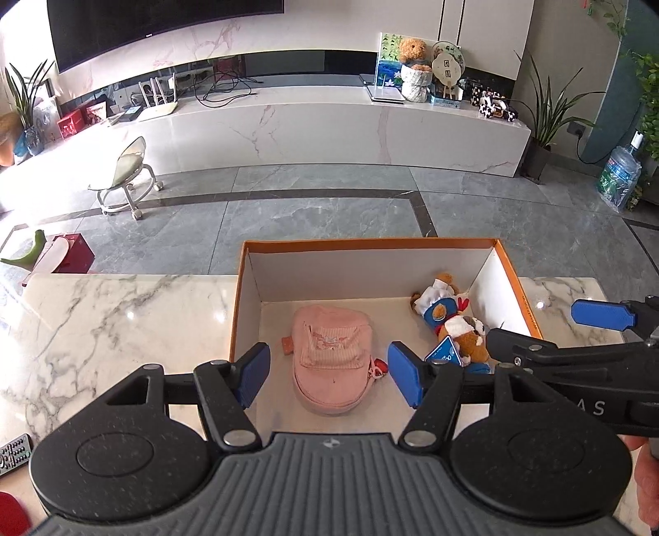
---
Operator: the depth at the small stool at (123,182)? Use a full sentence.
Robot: Along the camera's viewing axis, the small stool at (123,182) is 99.8 cm out.
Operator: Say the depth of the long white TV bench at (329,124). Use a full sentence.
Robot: The depth of the long white TV bench at (329,124) is 119.0 cm.
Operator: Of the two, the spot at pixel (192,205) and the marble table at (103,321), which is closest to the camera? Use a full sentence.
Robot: For the spot at pixel (192,205) versus the marble table at (103,321), closer to the camera is the marble table at (103,321).
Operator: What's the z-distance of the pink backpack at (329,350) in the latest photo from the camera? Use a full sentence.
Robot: The pink backpack at (329,350) in the latest photo has a depth from the camera of 30.8 cm.
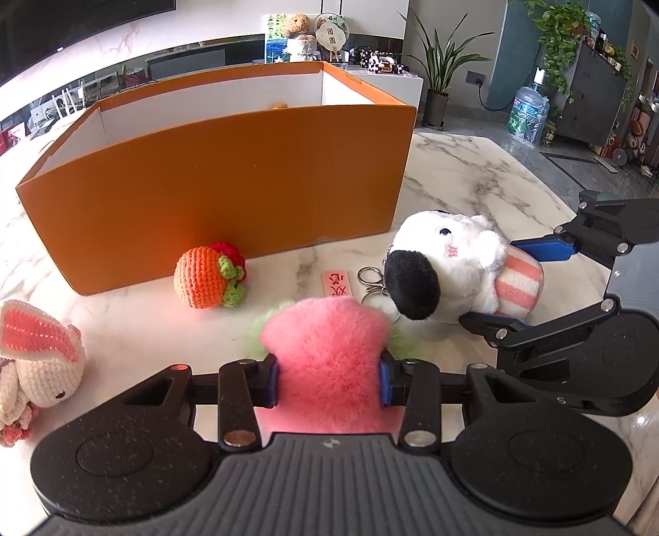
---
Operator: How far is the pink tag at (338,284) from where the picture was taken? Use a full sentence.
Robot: The z-distance from the camera to the pink tag at (338,284) is 23.3 cm.
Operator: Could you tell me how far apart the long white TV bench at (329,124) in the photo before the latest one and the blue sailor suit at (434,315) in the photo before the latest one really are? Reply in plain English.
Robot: Straight-line distance, the long white TV bench at (329,124) in the photo before the latest one to the blue sailor suit at (434,315) in the photo before the latest one: 110.7 cm.
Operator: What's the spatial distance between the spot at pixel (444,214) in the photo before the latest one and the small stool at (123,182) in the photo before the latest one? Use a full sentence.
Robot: The distance separating the spot at pixel (444,214) in the photo before the latest one and the small stool at (123,182) in the photo before the latest one is roughly 131.2 cm.
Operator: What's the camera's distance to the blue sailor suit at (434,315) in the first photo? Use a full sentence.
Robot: Along the camera's viewing axis, the blue sailor suit at (434,315) in the first photo is 32.7 cm out.
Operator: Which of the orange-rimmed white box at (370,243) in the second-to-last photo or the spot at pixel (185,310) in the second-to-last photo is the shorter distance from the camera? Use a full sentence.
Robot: Weighing the orange-rimmed white box at (370,243) in the second-to-last photo against the spot at pixel (185,310) in the second-to-last photo for camera distance, the nearer is the orange-rimmed white box at (370,243) in the second-to-last photo.
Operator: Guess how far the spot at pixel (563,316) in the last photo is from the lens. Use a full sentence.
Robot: Seen from the camera, the spot at pixel (563,316) in the last photo lies at a depth of 11.8 cm.
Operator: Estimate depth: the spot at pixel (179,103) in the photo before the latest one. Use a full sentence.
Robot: The spot at pixel (179,103) in the photo before the latest one sits 115.4 cm from the camera.
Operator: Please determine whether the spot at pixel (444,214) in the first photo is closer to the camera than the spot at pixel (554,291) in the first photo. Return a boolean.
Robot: false
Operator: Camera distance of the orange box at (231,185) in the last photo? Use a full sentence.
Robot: The orange box at (231,185) in the last photo is at a depth of 19.0 cm.
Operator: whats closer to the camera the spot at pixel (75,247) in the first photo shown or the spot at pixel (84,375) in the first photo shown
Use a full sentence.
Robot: Comparing the spot at pixel (75,247) in the first photo shown and the spot at pixel (84,375) in the first photo shown, the smaller distance from the camera belongs to the spot at pixel (84,375) in the first photo shown.
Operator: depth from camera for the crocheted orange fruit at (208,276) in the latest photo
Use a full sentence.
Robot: The camera is separated from the crocheted orange fruit at (208,276) in the latest photo by 18.5 cm.
